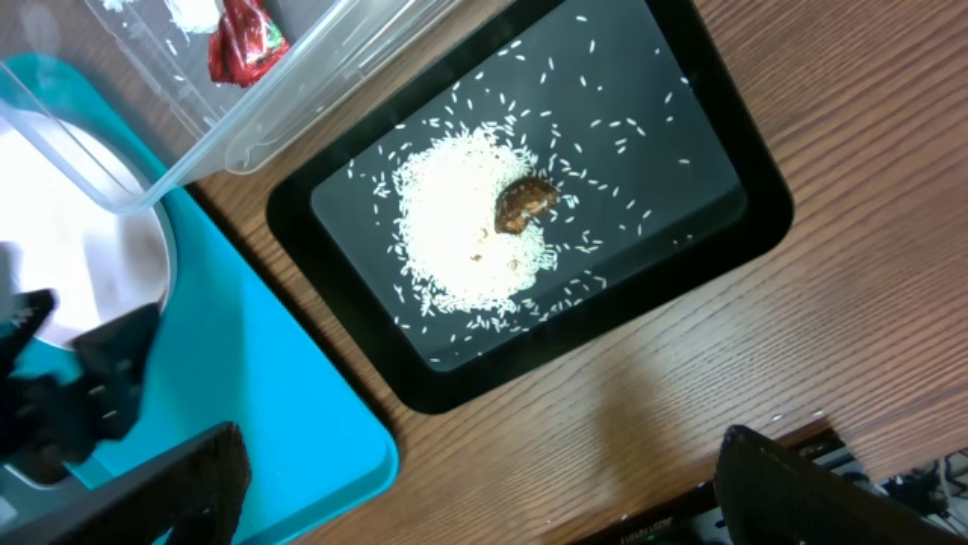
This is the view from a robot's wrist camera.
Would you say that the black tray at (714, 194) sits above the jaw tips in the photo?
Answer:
yes
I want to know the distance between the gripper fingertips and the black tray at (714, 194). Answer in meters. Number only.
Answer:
0.264
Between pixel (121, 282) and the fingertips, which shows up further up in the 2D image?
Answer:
pixel (121, 282)
